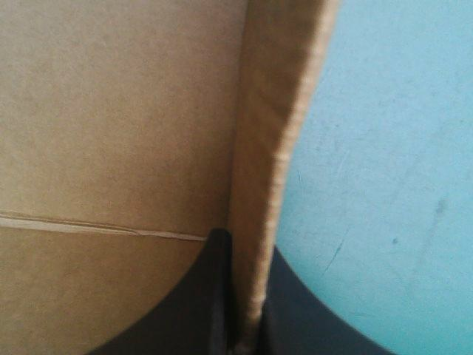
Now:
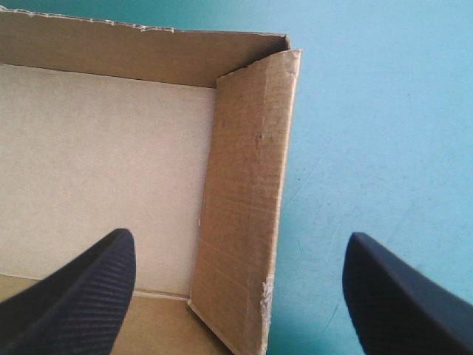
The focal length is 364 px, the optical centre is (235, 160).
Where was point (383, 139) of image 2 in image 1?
[411, 44]
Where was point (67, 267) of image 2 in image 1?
on the gripper
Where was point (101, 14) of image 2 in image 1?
out of view
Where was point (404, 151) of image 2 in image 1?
[436, 61]
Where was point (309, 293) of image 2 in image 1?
[307, 230]
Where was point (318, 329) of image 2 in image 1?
[317, 272]
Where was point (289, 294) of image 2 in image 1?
[284, 232]
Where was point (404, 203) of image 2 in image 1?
[430, 126]
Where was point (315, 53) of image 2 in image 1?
out of view
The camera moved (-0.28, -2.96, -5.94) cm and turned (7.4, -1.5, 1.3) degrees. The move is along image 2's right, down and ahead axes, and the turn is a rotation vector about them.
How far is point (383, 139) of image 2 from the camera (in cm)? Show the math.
Match in image 1: (411, 44)
Lens distortion: small
Without the rotation = (411, 44) rotated by (-7.4, 1.5, -1.3) degrees = (415, 89)
Parallax in y = 89 - 139 = -50 px
Pixels from centre = 89 - 160 = -71 px
Depth = (focal length × move down - pixels from centre × move ahead) / parallax = (364 × (-2.96) - (-71) × (-5.94)) / (-50) = (-1077.44 - 421.74) / (-50) = -1499.18 / (-50) = 30.0 cm
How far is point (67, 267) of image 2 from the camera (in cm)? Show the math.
Match in image 1: it moves with the camera, so can't triangulate
Depth by eye ≈ 9.3 cm
